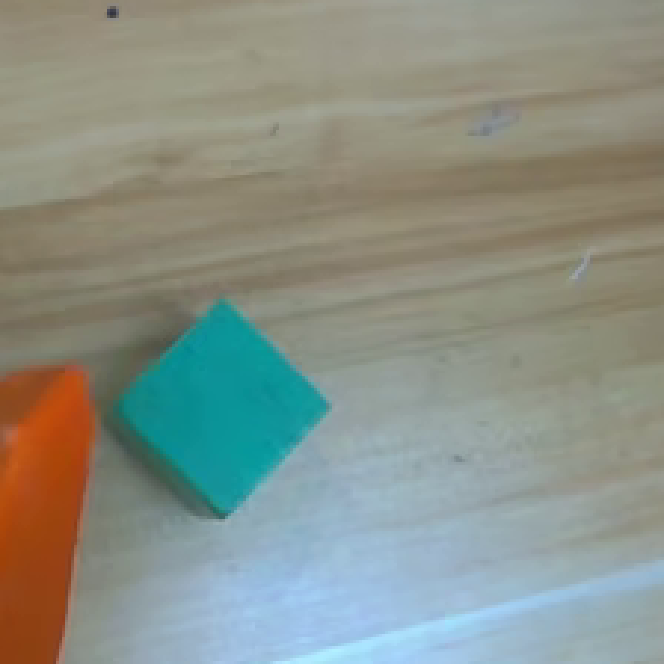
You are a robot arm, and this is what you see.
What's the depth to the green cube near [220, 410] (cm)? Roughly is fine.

Roughly 29 cm from the viewpoint.

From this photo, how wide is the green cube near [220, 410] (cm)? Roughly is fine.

Just about 4 cm.

